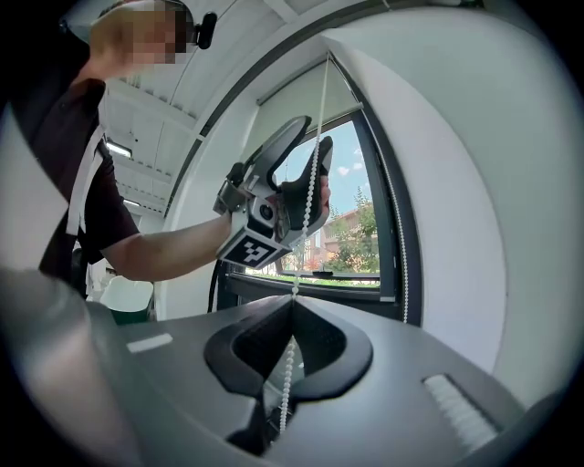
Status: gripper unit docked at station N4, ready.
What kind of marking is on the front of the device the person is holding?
A black and white square-patterned marker
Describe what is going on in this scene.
A person in a dark short-sleeved top holds a gripper device up beside a window, next to a beaded cord. The jaws of another gripper, in the foreground, are around the lower part of the cord. The room has pale walls, and greenery and a building can be seen outside.
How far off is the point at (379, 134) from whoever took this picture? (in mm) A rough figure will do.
293
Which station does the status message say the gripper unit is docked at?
The gripper unit is docked at station N4.
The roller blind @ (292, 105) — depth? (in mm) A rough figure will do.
603
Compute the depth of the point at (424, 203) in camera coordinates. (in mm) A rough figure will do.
208
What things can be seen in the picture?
There is a person, a hand-held gripper, a beaded cord, a window with a blind, pale walls, ceiling lights, and the gripper jaws in the foreground.
